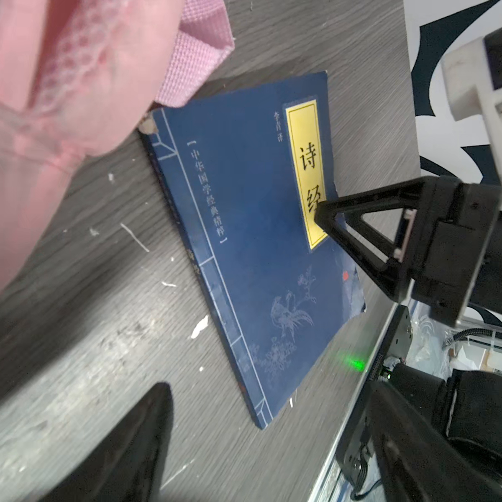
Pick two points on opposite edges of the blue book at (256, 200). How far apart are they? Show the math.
Actual size: about 18.5 cm
Endpoints: (231, 92), (299, 383)
Size in the image = sqrt((299 - 231)^2 + (383 - 92)^2) = 299 px
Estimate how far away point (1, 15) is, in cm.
5.0
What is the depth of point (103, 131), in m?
0.067
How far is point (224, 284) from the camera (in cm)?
14.9
